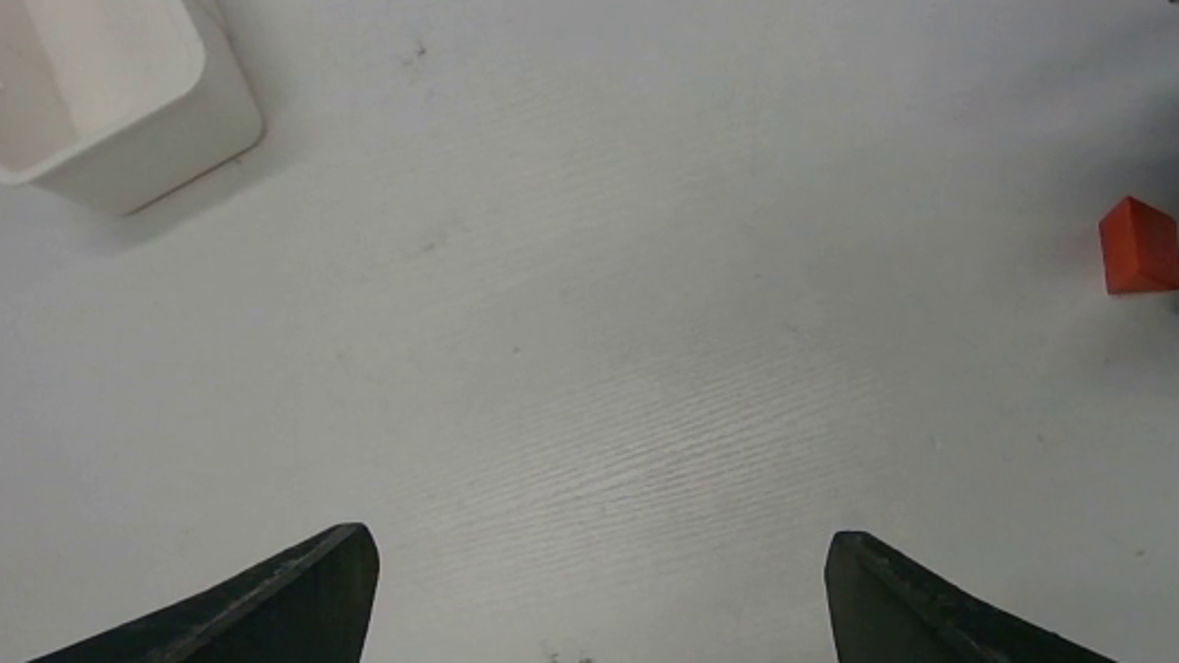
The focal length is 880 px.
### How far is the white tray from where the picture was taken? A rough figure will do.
404mm

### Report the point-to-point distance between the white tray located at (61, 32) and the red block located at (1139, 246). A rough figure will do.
478mm

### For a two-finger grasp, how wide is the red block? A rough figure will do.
28mm

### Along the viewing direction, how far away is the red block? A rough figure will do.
319mm

